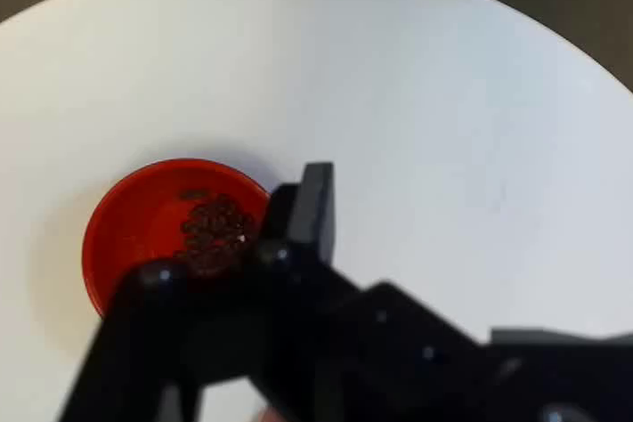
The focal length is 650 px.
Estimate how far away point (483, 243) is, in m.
0.577
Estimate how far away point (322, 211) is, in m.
0.133
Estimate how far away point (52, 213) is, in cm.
55.3
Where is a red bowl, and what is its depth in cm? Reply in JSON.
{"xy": [134, 236], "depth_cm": 53.0}
